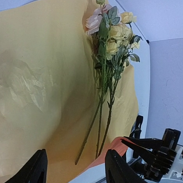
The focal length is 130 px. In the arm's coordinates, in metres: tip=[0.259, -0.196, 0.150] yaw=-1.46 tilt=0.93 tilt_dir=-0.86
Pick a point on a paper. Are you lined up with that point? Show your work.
Paper: at (27, 82)
Where the gripper would land if it went straight down: (10, 121)
Gap right in the image: about 0.031 m
Gap up in the image: about 0.064 m
Image right, in the arm's axes = (cos(yaw), sin(yaw)) = (cos(-1.46), sin(-1.46)) = (0.111, -0.994)
Image up, in the arm's axes = (-sin(yaw), cos(yaw)) = (0.994, 0.111)
Move = gap right * image right + gap up * image up = 0.031 * (0.111, -0.994) + 0.064 * (0.994, 0.111) = (0.067, -0.024) m
Goal = tip + move = (0.259, -0.196) + (0.067, -0.024) = (0.326, -0.220) m
Distance to move = sqrt(0.067^2 + (-0.024)^2) = 0.071 m
Lined up (within 0.02 m)? 0.071 >= 0.02, so no
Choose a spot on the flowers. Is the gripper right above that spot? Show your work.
Flowers: at (112, 36)
Where the gripper would land if it went straight down: (10, 121)
Gap right in the image: about 0.227 m
Gap up in the image: about 0.191 m
Image right, in the arm's axes = (cos(yaw), sin(yaw)) = (cos(-1.46), sin(-1.46)) = (0.111, -0.994)
Image up, in the arm's axes = (-sin(yaw), cos(yaw)) = (0.994, 0.111)
Move = gap right * image right + gap up * image up = 0.227 * (0.111, -0.994) + 0.191 * (0.994, 0.111) = (0.215, -0.204) m
Goal = tip + move = (0.259, -0.196) + (0.215, -0.204) = (0.474, -0.400) m
Distance to move = sqrt(0.215^2 + (-0.204)^2) = 0.296 m
Lined up (within 0.02 m)? 0.296 >= 0.02, so no
